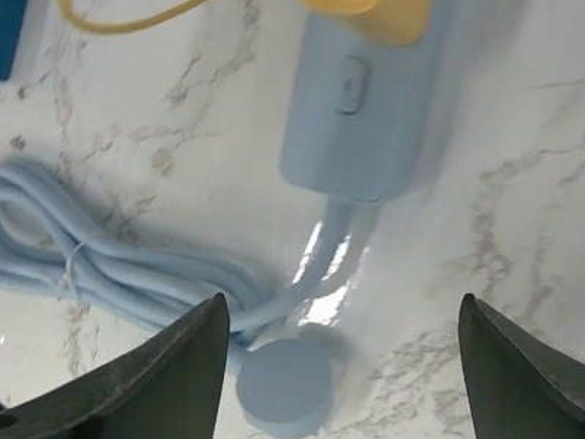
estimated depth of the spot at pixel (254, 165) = 9.7 inches
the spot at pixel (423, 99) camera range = 7.9 inches
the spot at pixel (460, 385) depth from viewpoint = 8.3 inches
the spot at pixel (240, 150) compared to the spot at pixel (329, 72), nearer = the spot at pixel (329, 72)
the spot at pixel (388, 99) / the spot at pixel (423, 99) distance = 0.7 inches
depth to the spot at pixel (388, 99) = 7.4 inches
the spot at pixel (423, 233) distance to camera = 8.4 inches
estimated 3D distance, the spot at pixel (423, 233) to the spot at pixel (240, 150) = 3.4 inches
